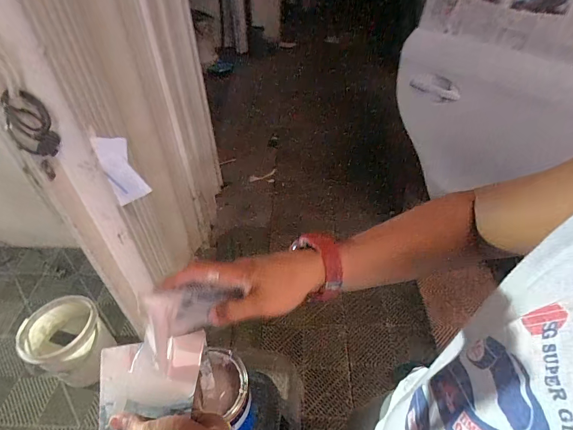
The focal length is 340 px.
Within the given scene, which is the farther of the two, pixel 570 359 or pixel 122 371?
pixel 122 371

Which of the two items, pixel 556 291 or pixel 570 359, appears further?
pixel 556 291

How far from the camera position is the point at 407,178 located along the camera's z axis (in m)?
1.65

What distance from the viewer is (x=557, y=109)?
1.41 meters

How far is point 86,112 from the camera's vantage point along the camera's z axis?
71.7 centimetres

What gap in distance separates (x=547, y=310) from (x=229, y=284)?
25.5 cm

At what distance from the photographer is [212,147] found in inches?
77.36

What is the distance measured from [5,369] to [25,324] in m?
0.36

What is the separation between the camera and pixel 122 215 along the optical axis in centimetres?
86.4

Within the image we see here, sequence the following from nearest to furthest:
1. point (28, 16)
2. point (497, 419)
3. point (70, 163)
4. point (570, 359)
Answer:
point (570, 359), point (497, 419), point (28, 16), point (70, 163)

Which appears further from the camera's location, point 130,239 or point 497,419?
point 130,239

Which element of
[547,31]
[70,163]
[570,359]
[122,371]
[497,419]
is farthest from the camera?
[547,31]

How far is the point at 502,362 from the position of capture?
26.8 cm

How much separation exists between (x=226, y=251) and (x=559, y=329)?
1876mm

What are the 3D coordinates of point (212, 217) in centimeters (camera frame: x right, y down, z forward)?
(-43.0, 2.0, 192.4)

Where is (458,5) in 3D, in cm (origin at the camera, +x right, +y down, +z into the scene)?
(63.3, -77.0, 134.1)

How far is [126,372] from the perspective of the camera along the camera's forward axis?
39.2cm

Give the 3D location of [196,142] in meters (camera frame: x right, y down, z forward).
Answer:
(-0.491, -0.381, 1.823)

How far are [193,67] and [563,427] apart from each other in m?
1.67

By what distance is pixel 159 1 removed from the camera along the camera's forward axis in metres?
1.27

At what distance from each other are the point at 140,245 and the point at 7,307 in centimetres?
128.2

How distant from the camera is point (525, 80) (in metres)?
1.44

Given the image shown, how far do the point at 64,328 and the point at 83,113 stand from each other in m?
1.12
